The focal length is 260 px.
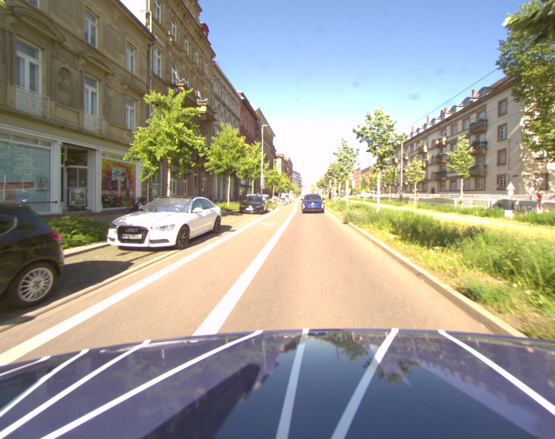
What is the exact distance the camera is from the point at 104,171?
52.4 ft

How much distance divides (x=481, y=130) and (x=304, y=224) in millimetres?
36258

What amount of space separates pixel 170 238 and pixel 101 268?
1947 millimetres

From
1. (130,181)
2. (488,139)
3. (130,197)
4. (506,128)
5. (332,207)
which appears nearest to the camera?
(130,197)

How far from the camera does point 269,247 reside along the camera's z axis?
851 cm

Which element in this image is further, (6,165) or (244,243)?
(6,165)

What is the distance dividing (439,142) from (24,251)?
55400 mm

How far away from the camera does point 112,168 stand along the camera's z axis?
54.2ft

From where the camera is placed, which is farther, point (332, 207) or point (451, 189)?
point (451, 189)

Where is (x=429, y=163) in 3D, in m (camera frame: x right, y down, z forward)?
(31.22, -11.34, 49.93)

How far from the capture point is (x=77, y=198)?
1498 cm

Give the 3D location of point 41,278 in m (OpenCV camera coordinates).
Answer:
(-3.31, 0.81, 4.25)

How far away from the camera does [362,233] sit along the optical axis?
9.74 m

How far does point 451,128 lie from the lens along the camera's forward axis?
41556mm

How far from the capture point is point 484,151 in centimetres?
3250

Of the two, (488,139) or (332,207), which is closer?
(332,207)

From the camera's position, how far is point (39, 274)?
4360mm

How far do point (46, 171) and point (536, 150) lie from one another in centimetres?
3867

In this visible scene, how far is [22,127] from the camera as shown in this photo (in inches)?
449

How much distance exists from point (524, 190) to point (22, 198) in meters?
41.8

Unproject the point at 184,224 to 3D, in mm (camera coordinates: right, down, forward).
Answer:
(-2623, 116, 8051)

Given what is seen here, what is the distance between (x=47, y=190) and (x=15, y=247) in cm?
1137

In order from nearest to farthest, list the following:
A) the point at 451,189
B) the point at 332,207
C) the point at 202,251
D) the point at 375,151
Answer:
1. the point at 202,251
2. the point at 375,151
3. the point at 332,207
4. the point at 451,189
